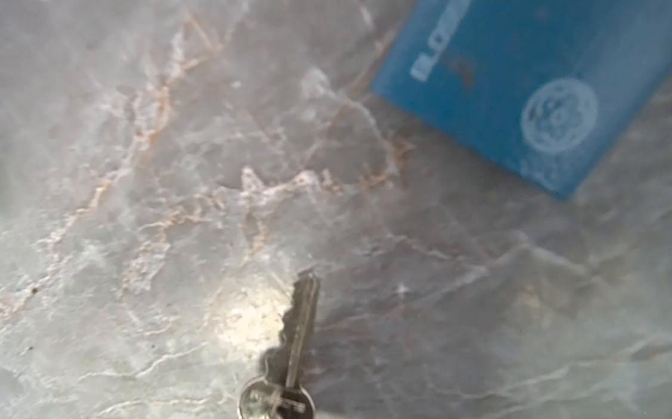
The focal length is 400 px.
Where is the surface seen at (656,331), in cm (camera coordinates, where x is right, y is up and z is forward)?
(6.0, -2.2, 8.7)

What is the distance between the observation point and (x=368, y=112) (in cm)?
8.5

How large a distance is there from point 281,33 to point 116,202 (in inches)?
2.35

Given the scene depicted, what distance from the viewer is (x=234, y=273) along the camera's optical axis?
0.326ft

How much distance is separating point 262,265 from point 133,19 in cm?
6.2

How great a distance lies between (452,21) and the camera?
0.224 ft

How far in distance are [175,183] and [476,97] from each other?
0.225 ft

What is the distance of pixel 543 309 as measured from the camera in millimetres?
89

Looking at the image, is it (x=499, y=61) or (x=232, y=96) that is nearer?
(x=499, y=61)

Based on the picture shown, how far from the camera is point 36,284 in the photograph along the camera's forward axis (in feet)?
0.369

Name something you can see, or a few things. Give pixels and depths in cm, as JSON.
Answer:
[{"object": "blue padlock", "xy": [563, 36], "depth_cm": 6.6}]

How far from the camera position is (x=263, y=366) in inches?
4.11

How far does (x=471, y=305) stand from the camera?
0.092 meters

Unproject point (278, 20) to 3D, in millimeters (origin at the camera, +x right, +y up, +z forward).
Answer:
(-13, 36, 83)

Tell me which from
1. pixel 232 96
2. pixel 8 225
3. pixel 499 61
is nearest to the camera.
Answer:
pixel 499 61

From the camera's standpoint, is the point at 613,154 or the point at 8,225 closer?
the point at 613,154

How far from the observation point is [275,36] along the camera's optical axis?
0.276 ft

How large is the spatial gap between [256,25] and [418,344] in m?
0.075
